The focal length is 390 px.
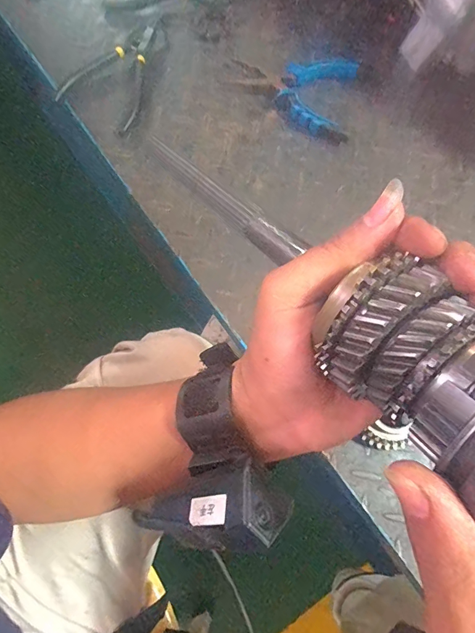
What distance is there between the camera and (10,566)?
1.058ft

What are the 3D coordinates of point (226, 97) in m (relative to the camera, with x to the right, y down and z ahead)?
(-0.013, -0.242, 0.427)

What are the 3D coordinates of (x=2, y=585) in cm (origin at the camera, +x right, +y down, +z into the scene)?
(-19.5, 22.4, 32.2)

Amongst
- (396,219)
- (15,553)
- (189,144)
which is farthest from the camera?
(189,144)

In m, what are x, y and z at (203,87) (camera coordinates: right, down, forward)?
(-0.038, -0.256, 0.434)

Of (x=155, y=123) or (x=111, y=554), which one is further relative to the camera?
(x=155, y=123)

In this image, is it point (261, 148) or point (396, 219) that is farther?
point (261, 148)

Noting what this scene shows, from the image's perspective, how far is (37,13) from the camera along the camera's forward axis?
1.474ft

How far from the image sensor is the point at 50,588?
1.097 ft

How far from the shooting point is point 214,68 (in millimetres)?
440

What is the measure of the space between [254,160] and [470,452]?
367 mm

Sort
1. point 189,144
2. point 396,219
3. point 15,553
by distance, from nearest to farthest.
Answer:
point 396,219
point 15,553
point 189,144

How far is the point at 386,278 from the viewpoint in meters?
0.154

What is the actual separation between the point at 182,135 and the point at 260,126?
8.5cm

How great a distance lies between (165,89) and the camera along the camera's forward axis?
433 millimetres

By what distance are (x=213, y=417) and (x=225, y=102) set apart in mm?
365

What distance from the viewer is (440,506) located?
117 millimetres

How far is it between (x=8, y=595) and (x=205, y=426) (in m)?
0.278

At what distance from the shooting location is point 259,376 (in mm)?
187

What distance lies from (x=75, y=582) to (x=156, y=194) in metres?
0.369

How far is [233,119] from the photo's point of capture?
42.3cm

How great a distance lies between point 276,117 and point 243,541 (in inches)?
18.27

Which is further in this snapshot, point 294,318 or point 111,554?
point 111,554
